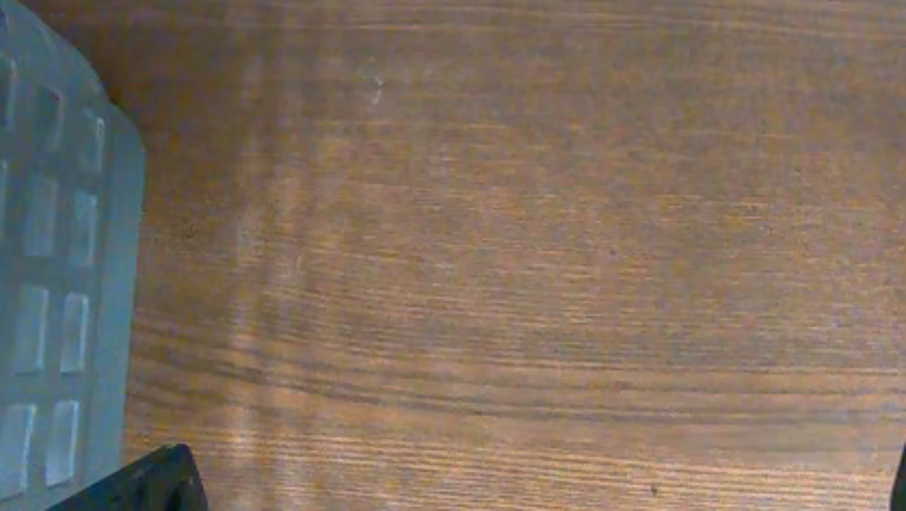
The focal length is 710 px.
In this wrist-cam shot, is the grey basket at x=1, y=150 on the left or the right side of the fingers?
left

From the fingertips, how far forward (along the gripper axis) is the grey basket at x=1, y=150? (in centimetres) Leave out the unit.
13.4

